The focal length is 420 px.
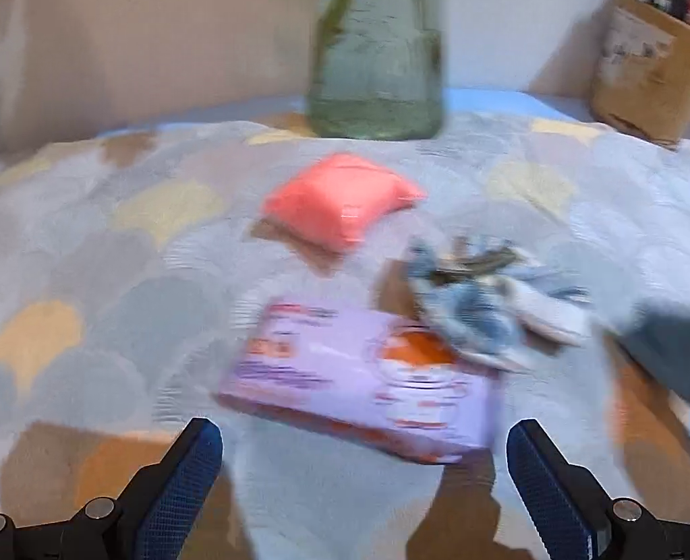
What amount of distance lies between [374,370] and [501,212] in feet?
0.38

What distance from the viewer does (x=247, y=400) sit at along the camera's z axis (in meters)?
0.12

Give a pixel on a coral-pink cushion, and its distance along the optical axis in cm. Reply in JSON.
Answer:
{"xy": [341, 199], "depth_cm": 15.8}

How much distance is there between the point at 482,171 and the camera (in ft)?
0.70

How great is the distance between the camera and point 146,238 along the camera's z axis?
0.590 feet

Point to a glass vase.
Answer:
(378,29)

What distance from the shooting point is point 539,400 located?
0.13m

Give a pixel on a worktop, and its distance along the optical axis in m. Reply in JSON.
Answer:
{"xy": [46, 280], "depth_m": 0.165}

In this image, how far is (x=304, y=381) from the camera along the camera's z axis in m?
0.12

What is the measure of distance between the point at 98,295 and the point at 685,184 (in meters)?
0.37

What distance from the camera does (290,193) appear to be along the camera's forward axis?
0.16m

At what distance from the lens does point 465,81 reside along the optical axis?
0.991ft

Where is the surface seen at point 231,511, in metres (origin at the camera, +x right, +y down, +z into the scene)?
(-0.035, 0.069, 0.107)

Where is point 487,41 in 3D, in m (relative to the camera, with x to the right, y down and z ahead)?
(0.109, -0.191, 0.275)

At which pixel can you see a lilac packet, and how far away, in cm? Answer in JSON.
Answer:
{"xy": [366, 382], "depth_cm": 11.5}

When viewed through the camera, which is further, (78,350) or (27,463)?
(78,350)

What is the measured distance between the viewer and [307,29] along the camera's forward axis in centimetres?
25.4

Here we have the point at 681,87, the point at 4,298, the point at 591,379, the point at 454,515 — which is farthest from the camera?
the point at 681,87

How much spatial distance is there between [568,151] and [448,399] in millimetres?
202

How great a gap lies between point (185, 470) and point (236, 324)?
0.07m

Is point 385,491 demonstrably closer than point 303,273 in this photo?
Yes
